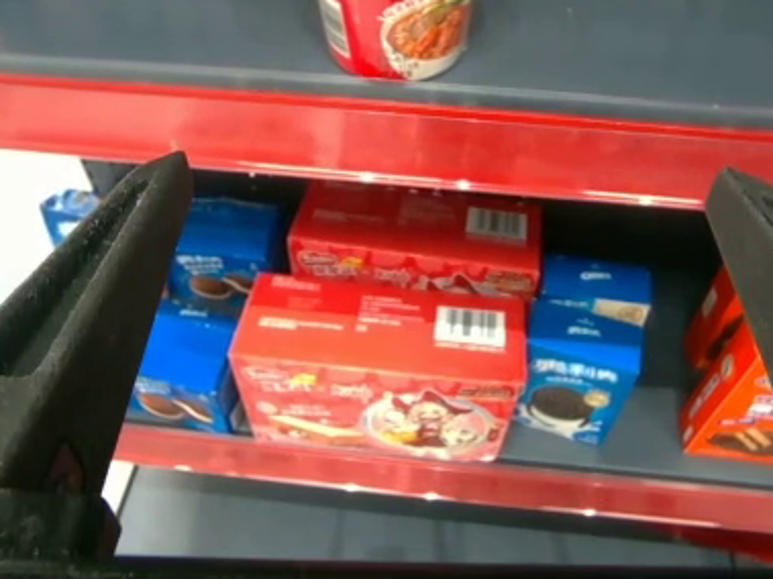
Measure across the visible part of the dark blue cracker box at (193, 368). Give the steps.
Physical size ≈ 11.1 cm
Opposite edges: (179, 427), (207, 317)
Apparent size = √((207 − 179)² + (427 − 317)²) = 114 px
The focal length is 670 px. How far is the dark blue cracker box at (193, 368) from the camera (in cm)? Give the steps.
Depth = focal length × physical size / apparent size = 670 × 11.1 / 114 = 65.2 cm
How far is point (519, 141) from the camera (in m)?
0.305
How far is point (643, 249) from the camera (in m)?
0.763
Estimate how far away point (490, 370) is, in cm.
53.0
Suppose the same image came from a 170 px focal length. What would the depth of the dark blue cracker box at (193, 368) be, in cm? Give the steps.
Depth = focal length × physical size / apparent size = 170 × 11.1 / 114 = 16.6 cm
